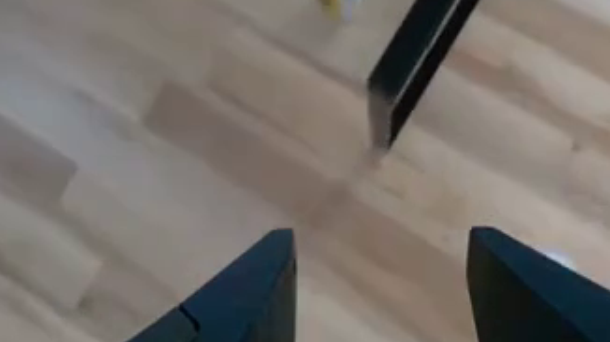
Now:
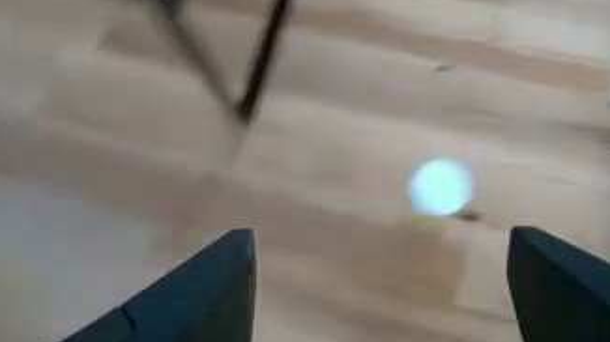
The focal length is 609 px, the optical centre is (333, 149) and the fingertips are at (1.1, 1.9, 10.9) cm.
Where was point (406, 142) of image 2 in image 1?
[521, 207]
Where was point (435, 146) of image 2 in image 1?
[546, 218]
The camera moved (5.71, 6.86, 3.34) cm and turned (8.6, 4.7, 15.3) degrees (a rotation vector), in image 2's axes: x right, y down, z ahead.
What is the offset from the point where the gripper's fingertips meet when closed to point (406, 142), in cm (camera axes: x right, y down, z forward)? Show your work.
In image 1: (521, 207)
Lens distortion: small
Without the rotation = (521, 207) rotated by (-8.6, -4.7, -15.3) degrees = (492, 252)
Parallax in y = 252 - 142 = 110 px
Pixels from centre = 252 - 149 = 103 px
Depth = (focal length · move down - pixels from centre · move ahead) / parallax = (609 · 6.86 - 103 · 3.34) / 110 = (4177.74 - 344.02) / 110 = 3833.72 / 110 = 34.9 cm
Right of the camera = (x - centre x) · depth / focal length = (406 - 333) · 34.9 / 609 = 4.2 cm
Down from the camera = (y - centre y) · depth / focal length = (142 - 149) · 34.9 / 609 = -0.4 cm
From the fingertips = (right, down, depth) - fingertips = (4.2, -0.4, 34.9) - (1.1, 1.9, 10.9) = (3.1, -2.3, 24.0) cm
Is that point where the fingertips would close? no
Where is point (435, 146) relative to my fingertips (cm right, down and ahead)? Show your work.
In image 1: (546, 218)
Lens distortion: small
Without the rotation = (546, 218) rotated by (-8.6, -4.7, -15.3) degrees = (518, 256)
Parallax in y = 256 - 146 = 110 px
Pixels from centre = 256 - 149 = 107 px
Depth = (focal length · move down - pixels from centre · move ahead) / parallax = (609 · 6.86 - 107 · 3.34) / 110 = (4177.74 - 357.38) / 110 = 3820.36 / 110 = 34.7 cm
Right of the camera = (x - centre x) · depth / focal length = (435 - 333) · 34.7 / 609 = 5.8 cm
Down from the camera = (y - centre y) · depth / focal length = (146 - 149) · 34.7 / 609 = -0.2 cm
From the fingertips = (right, down, depth) - fingertips = (5.8, -0.2, 34.7) - (1.1, 1.9, 10.9) = (4.7, -2.1, 23.8) cm
Is that point where the fingertips would close? no
